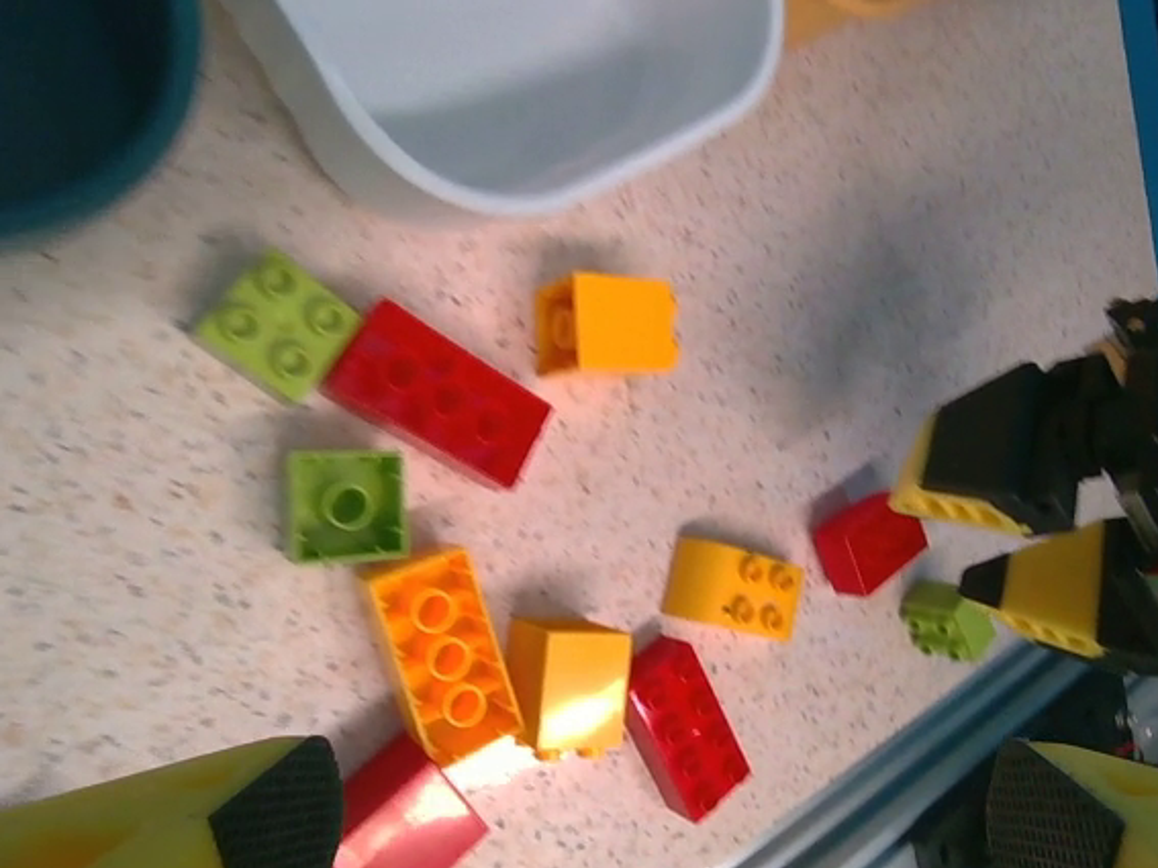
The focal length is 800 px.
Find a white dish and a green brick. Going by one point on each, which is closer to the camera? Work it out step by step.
White dish: pixel (438, 107), depth ≈ 26.2 cm
Green brick: pixel (278, 327), depth ≈ 22.0 cm
Depths: 22.0 < 26.2
Answer: green brick
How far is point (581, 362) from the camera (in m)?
0.260
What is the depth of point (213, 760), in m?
0.081
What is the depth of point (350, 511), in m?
0.231
